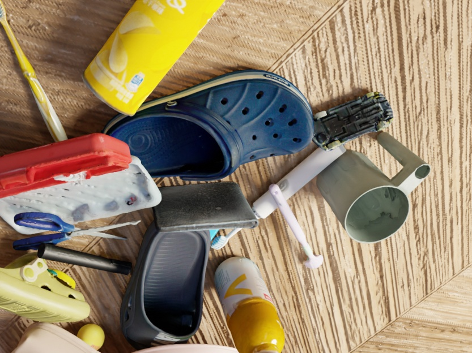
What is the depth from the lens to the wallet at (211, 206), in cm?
63.7
